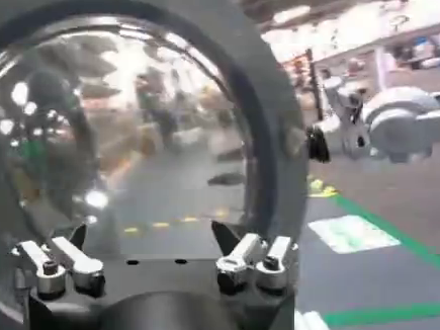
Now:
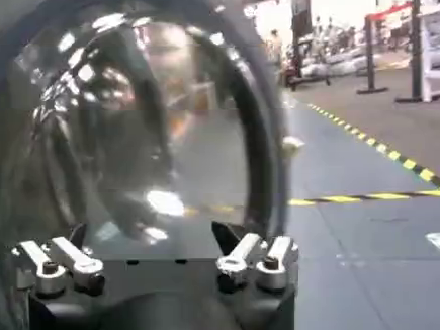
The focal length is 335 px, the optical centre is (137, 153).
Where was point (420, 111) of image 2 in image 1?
hidden
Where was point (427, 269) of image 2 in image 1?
[304, 247]
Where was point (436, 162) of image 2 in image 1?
[326, 174]
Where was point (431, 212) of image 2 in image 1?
[315, 209]
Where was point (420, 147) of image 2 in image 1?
[318, 164]
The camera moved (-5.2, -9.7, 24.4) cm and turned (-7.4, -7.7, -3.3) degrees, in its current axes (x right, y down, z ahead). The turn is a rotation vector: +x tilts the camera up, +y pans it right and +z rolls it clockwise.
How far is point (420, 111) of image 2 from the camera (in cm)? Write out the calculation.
In image 1: hidden, so can't triangulate
Depth by eye ≈ 282.3 cm
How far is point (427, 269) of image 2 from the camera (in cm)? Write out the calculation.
In image 1: (304, 247)
Lens distortion: small
Corrected for the turn = (304, 247) rotated by (7.4, 7.7, 3.3) degrees = (353, 218)
Shift in x = 353 − 427 = -74 px
Pixels from centre = 353 − 137 = 216 px
Depth = (focal length × move right − pixels from centre × move ahead) / shift = (335 × (-5.2) − 216 × 24.4) / (-74) = (-1742 − 5270.4) / (-74) = -7012.4 / (-74) = 94.8 cm
